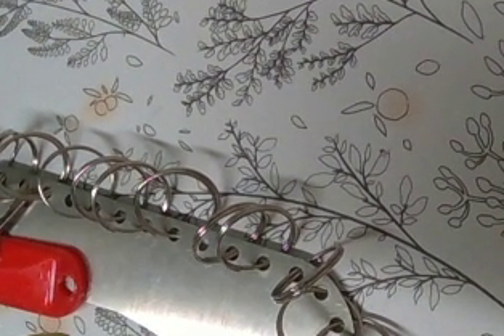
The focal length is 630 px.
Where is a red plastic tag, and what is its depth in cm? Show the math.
Position in the image: (37, 277)
Opposite edges: (23, 308), (38, 239)
Apparent span = sqrt((38 - 23)^2 + (308 - 239)^2) = 71 px
Physical span: about 2.2 cm
Depth = focal length * physical span / apparent span = 630 * 2.2 / 71 = 19.5 cm
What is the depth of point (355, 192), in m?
0.17
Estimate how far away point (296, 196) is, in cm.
17.9
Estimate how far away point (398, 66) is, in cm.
17.4
